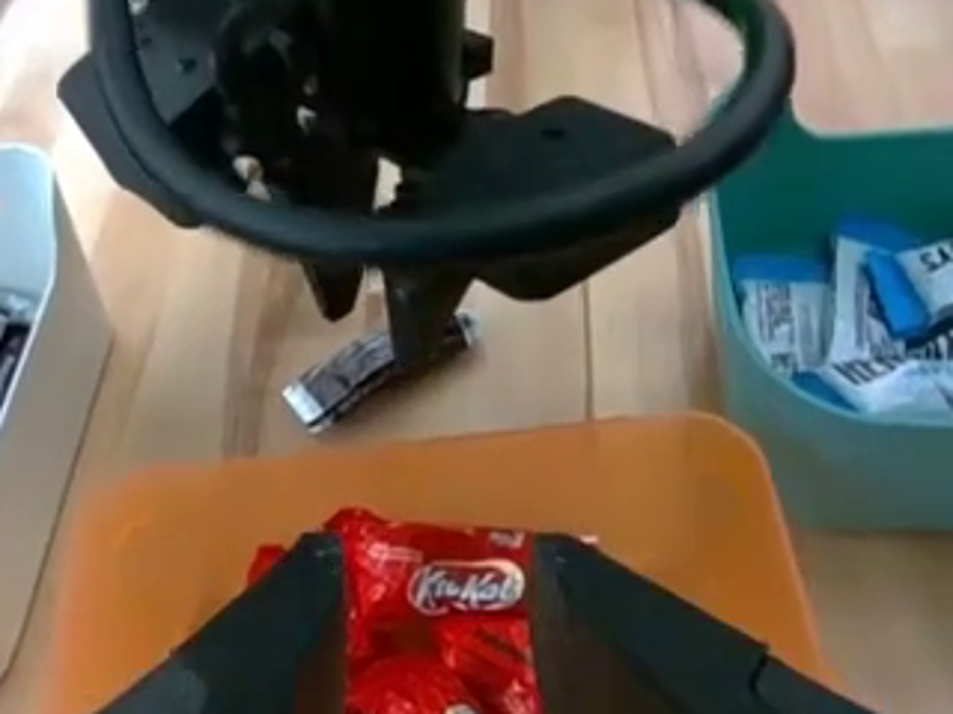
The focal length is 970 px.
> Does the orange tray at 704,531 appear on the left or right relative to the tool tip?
right
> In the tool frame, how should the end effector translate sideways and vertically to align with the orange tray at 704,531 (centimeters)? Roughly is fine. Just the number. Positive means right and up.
9, -7
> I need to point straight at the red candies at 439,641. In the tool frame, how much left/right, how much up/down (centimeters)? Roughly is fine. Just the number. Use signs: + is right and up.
1, -10
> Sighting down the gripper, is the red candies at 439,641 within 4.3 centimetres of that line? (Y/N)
N
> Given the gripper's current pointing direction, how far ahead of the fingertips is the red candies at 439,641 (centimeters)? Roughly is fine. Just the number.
14
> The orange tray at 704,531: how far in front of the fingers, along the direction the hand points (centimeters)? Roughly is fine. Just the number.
15
